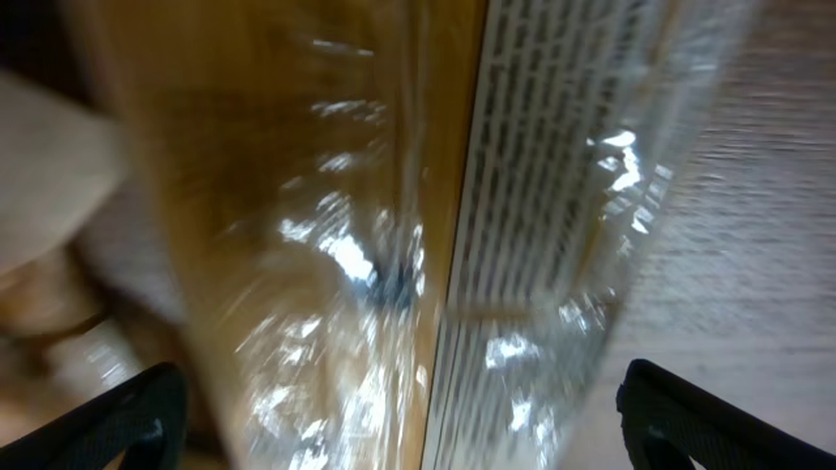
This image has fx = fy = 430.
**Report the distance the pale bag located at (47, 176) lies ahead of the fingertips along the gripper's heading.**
Roughly 13 mm

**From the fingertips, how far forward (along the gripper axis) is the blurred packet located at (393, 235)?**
Roughly 16 mm

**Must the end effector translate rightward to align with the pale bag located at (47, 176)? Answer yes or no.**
No

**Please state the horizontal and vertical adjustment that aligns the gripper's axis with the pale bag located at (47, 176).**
Left by 76 mm; up by 45 mm

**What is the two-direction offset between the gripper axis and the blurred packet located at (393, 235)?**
Left by 5 mm; up by 30 mm

